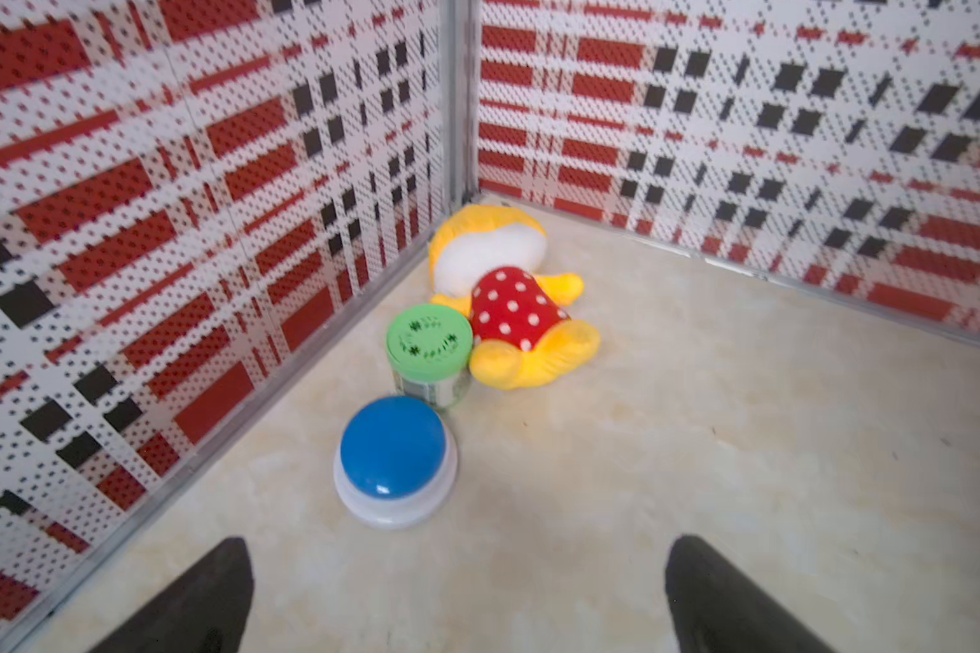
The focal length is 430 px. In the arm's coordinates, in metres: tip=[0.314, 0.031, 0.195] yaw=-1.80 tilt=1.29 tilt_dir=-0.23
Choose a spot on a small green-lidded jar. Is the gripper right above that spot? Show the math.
Small green-lidded jar: pixel (429, 345)
Where the gripper would land: below the picture
Offset right in the picture ≈ -0.018 m
Offset up in the picture ≈ 0.193 m
Picture right, in the arm's axes = (cos(yaw), sin(yaw)) = (cos(-1.80), sin(-1.80)) = (-0.227, -0.974)
Picture up, in the arm's axes = (-sin(yaw), cos(yaw)) = (0.974, -0.227)
Move = offset right × picture right + offset up × picture up = -0.018 × (-0.227, -0.974) + 0.193 × (0.974, -0.227) = (0.192, -0.026) m
Target = tip + move = (0.314, 0.031) + (0.192, -0.026) = (0.506, 0.005) m
Length of the move = √(0.192² + (-0.026)²) = 0.194 m
Lined up (within 0.02 m)? 0.194 ≥ 0.02, so no
